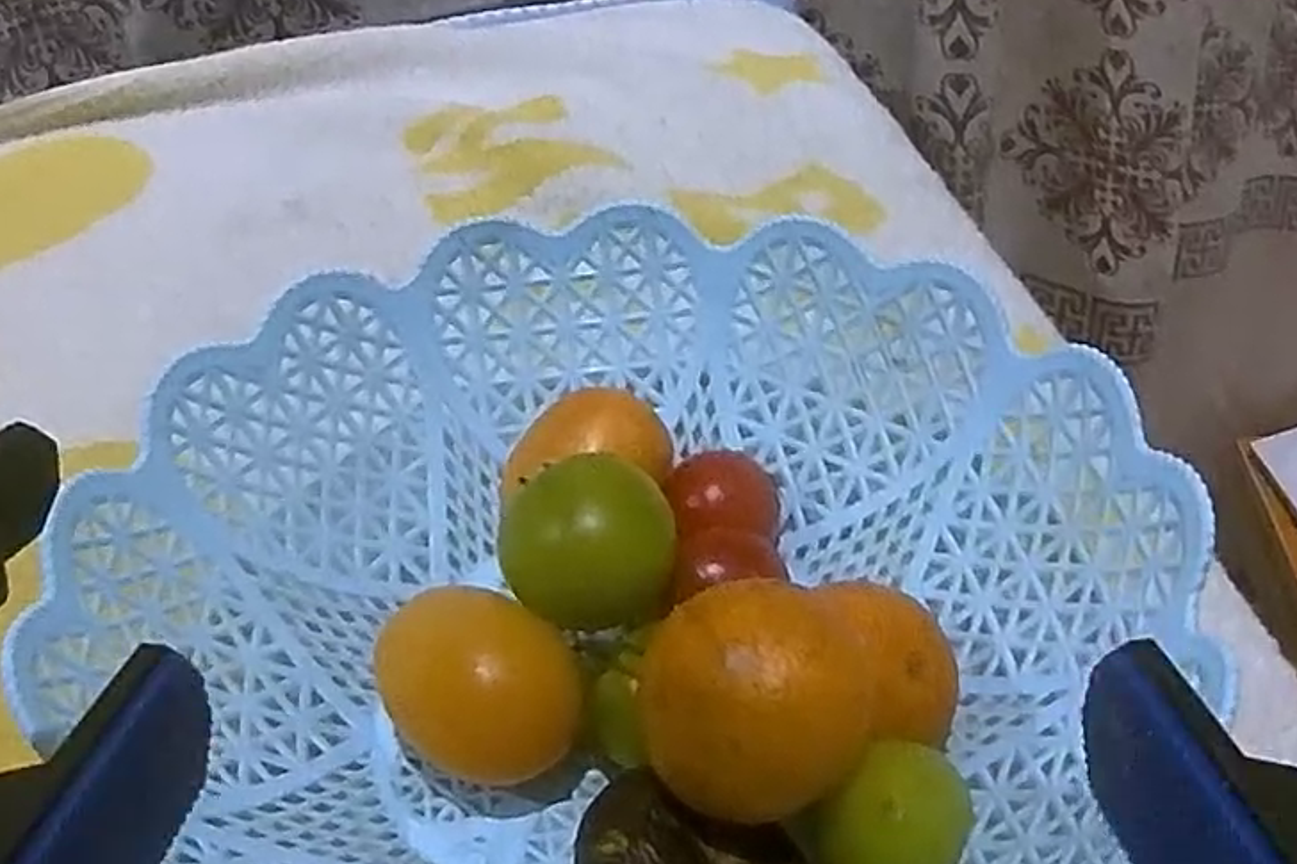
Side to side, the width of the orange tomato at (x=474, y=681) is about 4.1cm.
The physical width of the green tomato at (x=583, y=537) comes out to 3.3cm.
